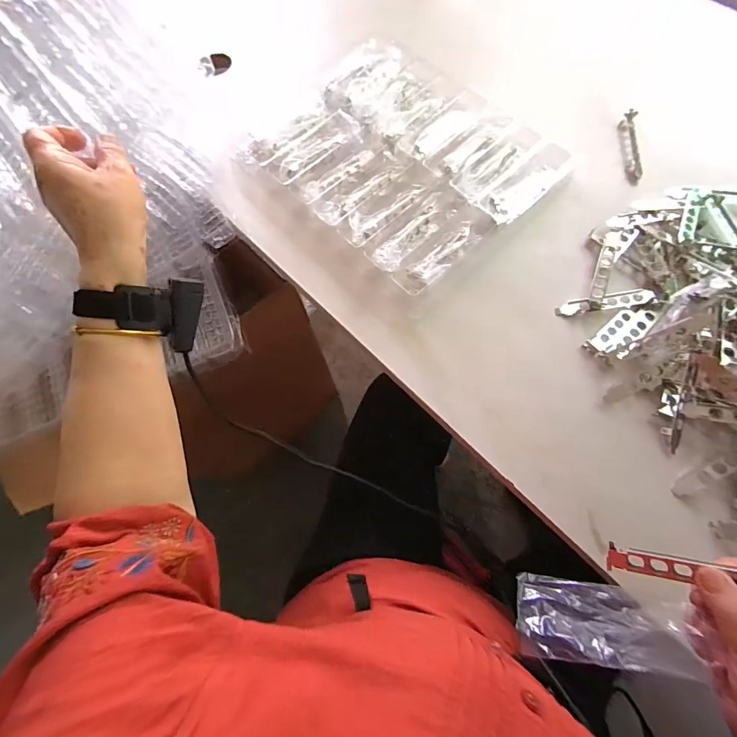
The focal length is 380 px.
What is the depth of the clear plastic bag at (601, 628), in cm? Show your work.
Opposite edges: (516, 630), (702, 659)
Physical size: about 16.2 cm
Size in pixels = sqrt((702 - 516)^2 + (659 - 630)^2) = 188 px
Depth = focal length * physical size / size in pixels = 380 * 16.2 / 188 = 32.7 cm
